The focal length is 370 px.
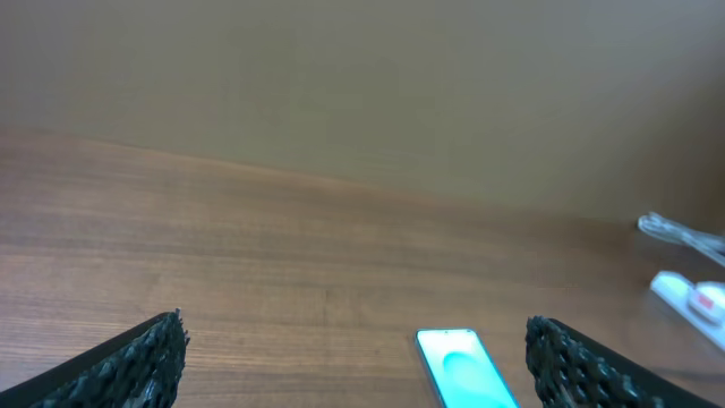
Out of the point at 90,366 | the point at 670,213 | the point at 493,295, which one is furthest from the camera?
the point at 670,213

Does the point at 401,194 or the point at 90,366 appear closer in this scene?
the point at 90,366

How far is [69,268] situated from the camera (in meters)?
0.339

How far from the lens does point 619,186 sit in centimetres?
76.0

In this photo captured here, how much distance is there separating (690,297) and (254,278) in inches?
23.97

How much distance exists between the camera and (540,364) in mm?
95

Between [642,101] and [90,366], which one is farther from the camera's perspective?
[642,101]

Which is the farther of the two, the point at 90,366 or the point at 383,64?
the point at 383,64

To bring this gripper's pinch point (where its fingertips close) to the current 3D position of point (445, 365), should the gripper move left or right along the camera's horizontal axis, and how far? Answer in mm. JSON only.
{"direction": "right", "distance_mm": 77}

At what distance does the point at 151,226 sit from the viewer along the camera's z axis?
41.9 cm

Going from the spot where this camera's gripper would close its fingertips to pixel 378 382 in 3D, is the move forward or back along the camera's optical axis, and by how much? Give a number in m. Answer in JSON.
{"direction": "forward", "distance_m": 0.219}

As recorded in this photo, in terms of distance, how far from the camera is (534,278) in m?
0.526

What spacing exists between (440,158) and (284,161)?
275 millimetres

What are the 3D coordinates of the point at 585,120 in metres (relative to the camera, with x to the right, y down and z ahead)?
(0.407, -0.155, 0.668)

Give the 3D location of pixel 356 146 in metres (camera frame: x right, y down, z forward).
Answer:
(-0.012, -0.100, 0.630)

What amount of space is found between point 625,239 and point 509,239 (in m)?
0.325

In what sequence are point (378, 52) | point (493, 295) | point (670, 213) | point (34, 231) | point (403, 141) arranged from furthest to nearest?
point (670, 213) > point (403, 141) > point (378, 52) > point (493, 295) > point (34, 231)

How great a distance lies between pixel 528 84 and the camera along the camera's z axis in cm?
61.6

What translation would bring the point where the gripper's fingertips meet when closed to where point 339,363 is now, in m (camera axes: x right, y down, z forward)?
(-0.020, 0.105, 0.226)

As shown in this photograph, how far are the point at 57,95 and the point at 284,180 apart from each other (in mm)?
344

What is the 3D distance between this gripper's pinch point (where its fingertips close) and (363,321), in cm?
28.9

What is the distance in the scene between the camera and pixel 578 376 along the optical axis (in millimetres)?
78

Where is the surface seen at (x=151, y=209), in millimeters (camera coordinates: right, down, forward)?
(-261, 5, 449)

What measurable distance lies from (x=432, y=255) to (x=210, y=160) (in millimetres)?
384

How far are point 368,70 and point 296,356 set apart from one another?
0.427m

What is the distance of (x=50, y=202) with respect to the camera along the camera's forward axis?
1.357 feet

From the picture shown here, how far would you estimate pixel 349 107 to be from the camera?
1.947 ft
